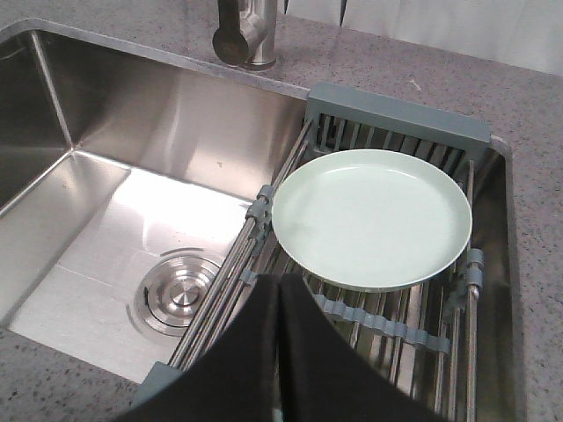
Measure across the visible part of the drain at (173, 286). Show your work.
Real size ≈ 10.5 cm
Opposite edges: (151, 327), (192, 253)
Size in the image = sqrt((192 - 151)^2 + (327 - 253)^2) = 85 px
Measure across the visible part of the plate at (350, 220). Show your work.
Real size ≈ 17.5 cm
Opposite edges: (272, 220), (471, 220)
Size in the image = 471 - 272 = 199 px
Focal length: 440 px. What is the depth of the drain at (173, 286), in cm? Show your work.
Distance = focal length * real size / size in the image = 440 * 10.5 / 85 = 54.4 cm
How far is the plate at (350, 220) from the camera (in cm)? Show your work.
Distance = focal length * real size / size in the image = 440 * 17.5 / 199 = 38.7 cm
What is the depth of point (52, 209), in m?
0.597
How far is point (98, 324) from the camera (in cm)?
49.4
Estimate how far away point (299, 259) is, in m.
0.384
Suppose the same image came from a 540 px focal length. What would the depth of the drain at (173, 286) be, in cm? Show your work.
Distance = focal length * real size / size in the image = 540 * 10.5 / 85 = 66.7 cm
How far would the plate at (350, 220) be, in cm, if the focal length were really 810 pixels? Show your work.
Distance = focal length * real size / size in the image = 810 * 17.5 / 199 = 71.2 cm
